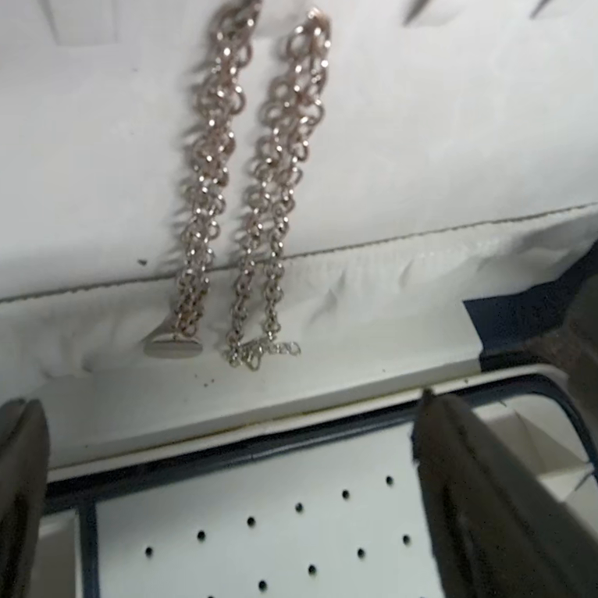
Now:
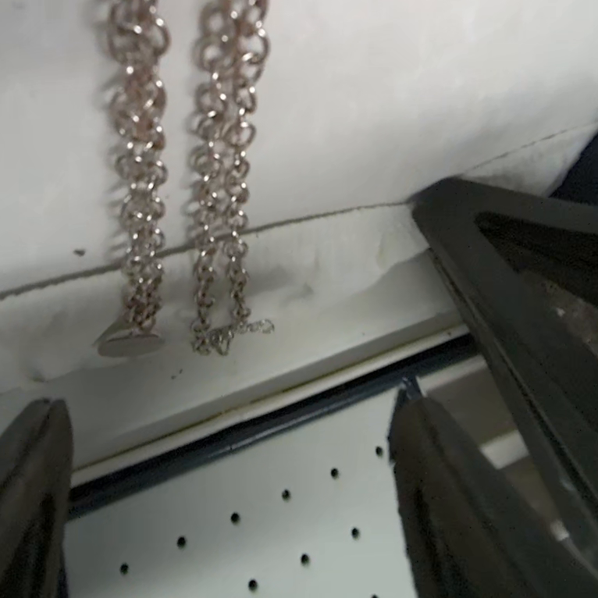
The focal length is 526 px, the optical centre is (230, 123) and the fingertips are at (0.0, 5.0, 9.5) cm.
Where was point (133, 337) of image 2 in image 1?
[175, 341]
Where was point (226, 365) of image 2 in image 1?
[255, 381]
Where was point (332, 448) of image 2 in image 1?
[346, 470]
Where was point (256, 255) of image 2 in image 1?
[290, 276]
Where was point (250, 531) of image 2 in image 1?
[265, 535]
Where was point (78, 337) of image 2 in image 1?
[129, 335]
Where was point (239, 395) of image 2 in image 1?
[263, 411]
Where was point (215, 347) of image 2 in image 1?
[245, 361]
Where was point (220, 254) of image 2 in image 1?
[259, 275]
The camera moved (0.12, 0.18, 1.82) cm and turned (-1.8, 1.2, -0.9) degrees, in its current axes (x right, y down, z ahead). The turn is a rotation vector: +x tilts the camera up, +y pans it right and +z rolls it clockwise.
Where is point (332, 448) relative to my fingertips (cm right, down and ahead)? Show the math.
Same point in image 1: (346, 470)
Lens distortion: small
Corrected for the turn = (346, 470) rotated by (1.8, -1.2, 0.9) degrees = (327, 447)
Parallax in x = 327 − 332 = -5 px, too small to triangulate
Depth by eye ≈ 14.8 cm
Right of the camera ≈ 2.9 cm
Down from the camera ≈ 8.6 cm
From the fingertips = (right, down, depth) − fingertips = (2.9, 8.6, 14.8) − (0.0, 5.0, 9.5) = (2.9, 3.6, 5.3) cm
If I closed now, would that point be between the fingertips? no
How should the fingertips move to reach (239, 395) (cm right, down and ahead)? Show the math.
Same point in image 1: (263, 411)
Lens distortion: small
Corrected for the turn = (263, 411) rotated by (1.8, -1.2, 0.9) degrees = (247, 390)
Parallax in x = 247 − 239 = 8 px, too small to triangulate
Depth by eye ≈ 15.2 cm
Right of the camera ≈ 0.3 cm
Down from the camera ≈ 7.4 cm
From the fingertips = (right, down, depth) − fingertips = (0.3, 7.4, 15.2) − (0.0, 5.0, 9.5) = (0.3, 2.4, 5.7) cm
If I closed now, would that point be between the fingertips? no
